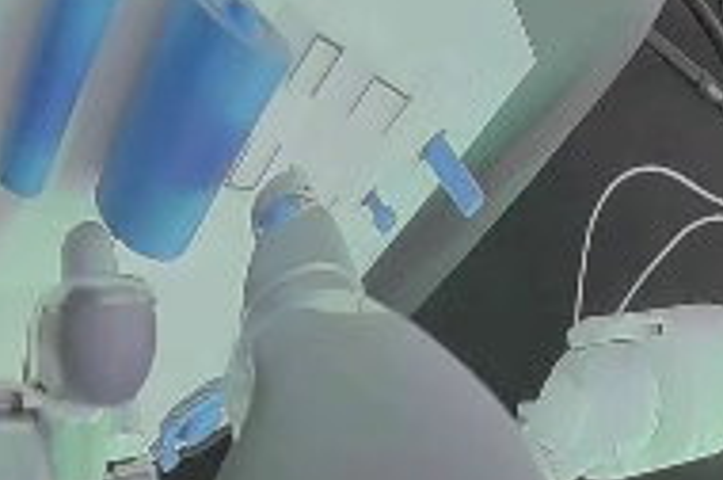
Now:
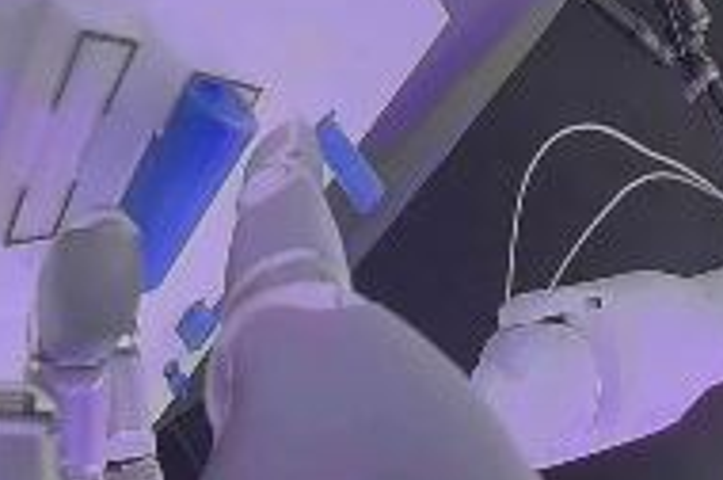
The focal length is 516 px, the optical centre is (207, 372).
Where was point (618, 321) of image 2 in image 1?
[677, 348]
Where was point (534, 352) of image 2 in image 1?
[600, 369]
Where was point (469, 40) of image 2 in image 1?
[554, 77]
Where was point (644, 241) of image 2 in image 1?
[705, 279]
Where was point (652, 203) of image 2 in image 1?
[713, 245]
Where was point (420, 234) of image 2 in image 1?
[494, 263]
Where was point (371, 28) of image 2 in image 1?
[477, 57]
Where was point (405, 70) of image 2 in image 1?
[498, 98]
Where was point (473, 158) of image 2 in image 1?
[547, 193]
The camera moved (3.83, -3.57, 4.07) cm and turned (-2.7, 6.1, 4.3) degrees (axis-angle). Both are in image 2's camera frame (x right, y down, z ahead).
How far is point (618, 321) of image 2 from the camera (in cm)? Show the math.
Same point in image 1: (677, 348)
Lens distortion: too large to triangulate
Depth ≈ 32.6 cm
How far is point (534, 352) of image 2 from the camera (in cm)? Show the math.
Same point in image 1: (600, 369)
Lens distortion: too large to triangulate
Depth ≈ 33.8 cm
